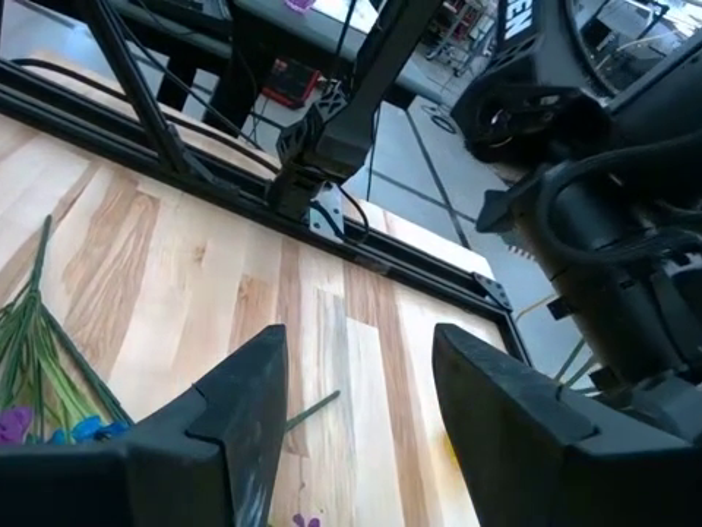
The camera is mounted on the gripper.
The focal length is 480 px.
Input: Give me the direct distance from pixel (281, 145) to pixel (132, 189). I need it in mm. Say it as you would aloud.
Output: one hundred seventy-eight millimetres
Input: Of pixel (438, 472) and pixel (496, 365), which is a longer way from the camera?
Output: pixel (438, 472)
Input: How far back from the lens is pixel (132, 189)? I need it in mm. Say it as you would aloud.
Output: four hundred ninety-eight millimetres
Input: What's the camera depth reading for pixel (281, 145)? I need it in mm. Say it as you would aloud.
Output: five hundred sixty-two millimetres
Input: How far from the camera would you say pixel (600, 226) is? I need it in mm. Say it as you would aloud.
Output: two hundred forty-eight millimetres
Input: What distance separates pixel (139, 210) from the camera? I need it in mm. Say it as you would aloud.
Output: four hundred eighty-three millimetres
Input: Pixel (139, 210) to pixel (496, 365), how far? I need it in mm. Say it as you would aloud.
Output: four hundred seventy-six millimetres
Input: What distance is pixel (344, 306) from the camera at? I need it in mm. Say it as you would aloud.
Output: five hundred fifty-seven millimetres
